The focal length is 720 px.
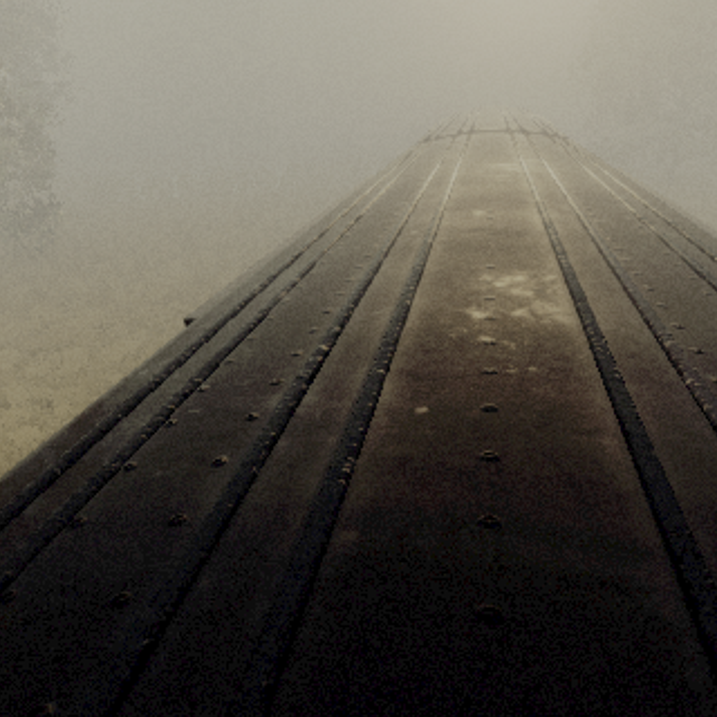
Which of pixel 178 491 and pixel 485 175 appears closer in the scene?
pixel 178 491

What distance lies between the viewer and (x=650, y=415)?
251cm

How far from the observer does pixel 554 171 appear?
9.21m

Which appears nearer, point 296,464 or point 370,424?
point 296,464

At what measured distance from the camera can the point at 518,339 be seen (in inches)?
124

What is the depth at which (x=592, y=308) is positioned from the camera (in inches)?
142

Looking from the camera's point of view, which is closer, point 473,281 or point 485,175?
point 473,281

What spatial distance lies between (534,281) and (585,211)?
2.70m

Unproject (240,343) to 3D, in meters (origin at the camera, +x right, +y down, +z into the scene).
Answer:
(-0.60, -0.08, 3.60)

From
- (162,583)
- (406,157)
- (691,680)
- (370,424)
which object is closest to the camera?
(691,680)

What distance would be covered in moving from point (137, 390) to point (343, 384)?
38.3 inches

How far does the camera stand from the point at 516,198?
6855 mm

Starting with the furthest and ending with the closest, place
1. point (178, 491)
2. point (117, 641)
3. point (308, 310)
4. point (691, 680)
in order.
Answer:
point (308, 310) → point (178, 491) → point (117, 641) → point (691, 680)

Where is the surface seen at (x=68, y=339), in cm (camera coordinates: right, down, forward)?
(-840, -54, 2000)

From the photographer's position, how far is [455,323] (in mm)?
3372

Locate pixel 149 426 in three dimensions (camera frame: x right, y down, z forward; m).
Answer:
(-0.80, 0.26, 2.69)

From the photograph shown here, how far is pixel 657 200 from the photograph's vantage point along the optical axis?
7.79m

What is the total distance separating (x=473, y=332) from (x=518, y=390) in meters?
0.64

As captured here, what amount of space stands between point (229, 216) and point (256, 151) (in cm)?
3307

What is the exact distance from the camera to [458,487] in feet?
6.69

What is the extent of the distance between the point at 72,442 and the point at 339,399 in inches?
42.5
